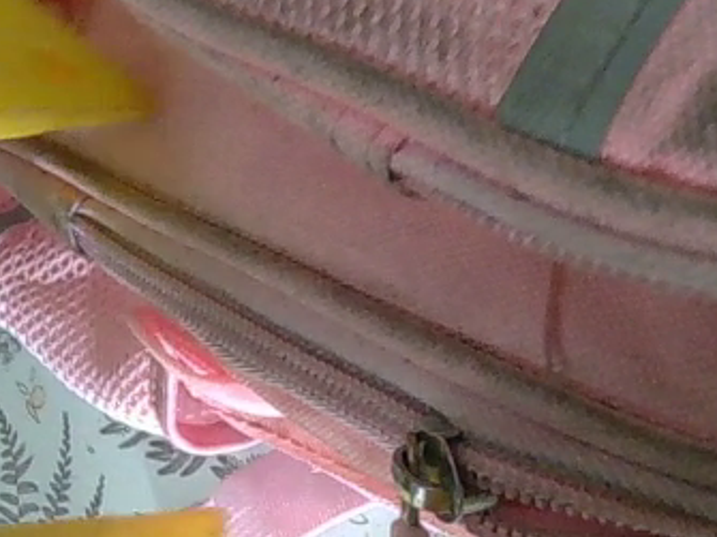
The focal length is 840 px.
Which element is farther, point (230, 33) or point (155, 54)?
point (155, 54)

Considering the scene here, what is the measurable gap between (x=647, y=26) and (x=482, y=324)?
1.41 inches

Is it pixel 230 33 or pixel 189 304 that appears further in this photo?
pixel 189 304

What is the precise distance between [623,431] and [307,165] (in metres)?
0.05

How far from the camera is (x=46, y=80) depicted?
0.12 meters

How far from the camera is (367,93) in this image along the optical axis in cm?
9.2

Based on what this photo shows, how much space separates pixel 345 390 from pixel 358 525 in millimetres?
94

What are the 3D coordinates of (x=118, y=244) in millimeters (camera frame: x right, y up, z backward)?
(-39, 4, -138)

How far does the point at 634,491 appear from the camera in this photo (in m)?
0.09

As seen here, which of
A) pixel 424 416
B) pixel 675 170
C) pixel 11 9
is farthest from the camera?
pixel 11 9

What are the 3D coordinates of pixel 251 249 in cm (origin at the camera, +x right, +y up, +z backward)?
(-1.5, 0.2, -11.8)

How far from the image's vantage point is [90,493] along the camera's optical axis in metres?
0.25

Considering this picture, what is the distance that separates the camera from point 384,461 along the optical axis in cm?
10.5

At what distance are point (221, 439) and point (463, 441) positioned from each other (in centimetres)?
9.2

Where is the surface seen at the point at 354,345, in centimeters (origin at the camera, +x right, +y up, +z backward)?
(0.0, -1.0, -10.7)

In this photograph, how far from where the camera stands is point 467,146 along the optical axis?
85mm

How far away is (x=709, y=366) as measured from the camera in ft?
0.27

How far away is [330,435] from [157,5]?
0.06m

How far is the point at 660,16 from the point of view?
0.08 metres

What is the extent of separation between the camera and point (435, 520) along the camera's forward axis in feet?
0.32

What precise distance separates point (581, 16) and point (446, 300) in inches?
1.35

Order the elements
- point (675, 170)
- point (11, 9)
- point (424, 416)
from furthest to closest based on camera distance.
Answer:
point (11, 9), point (424, 416), point (675, 170)

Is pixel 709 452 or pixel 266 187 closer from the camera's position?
pixel 709 452
